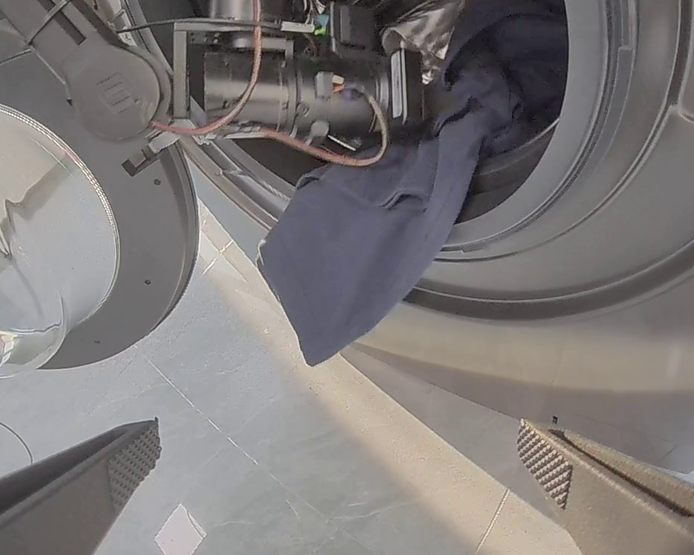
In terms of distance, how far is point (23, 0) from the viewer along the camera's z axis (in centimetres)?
13.8

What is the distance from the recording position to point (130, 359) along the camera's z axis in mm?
860

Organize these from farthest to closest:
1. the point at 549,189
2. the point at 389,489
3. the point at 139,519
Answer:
the point at 139,519 > the point at 389,489 > the point at 549,189

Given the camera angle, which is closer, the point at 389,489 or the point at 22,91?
the point at 22,91

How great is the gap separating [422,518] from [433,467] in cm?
6.5

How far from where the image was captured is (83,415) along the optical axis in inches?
31.44

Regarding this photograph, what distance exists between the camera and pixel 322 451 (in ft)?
1.757

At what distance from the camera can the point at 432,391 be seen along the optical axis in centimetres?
52.8

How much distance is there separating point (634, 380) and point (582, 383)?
5.2cm

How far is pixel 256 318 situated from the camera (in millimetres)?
771

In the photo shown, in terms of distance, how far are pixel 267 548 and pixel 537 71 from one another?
629 mm

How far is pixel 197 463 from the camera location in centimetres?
59.7

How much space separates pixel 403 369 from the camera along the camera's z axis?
1.768 feet

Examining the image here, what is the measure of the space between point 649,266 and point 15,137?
471 mm

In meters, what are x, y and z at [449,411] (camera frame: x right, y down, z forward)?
(0.137, 0.180, 0.500)

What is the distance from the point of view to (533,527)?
37.0cm

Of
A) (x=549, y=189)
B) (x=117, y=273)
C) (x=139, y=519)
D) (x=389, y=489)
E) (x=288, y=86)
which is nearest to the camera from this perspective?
(x=549, y=189)

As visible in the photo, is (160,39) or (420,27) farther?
(420,27)

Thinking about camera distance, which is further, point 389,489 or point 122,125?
point 389,489

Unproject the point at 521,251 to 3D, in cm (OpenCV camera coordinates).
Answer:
(10.2, -1.4, 21.5)

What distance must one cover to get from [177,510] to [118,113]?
0.619 m

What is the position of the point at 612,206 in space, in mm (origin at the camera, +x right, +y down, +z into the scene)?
(120, -29, 153)

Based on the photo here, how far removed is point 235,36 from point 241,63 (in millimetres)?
19
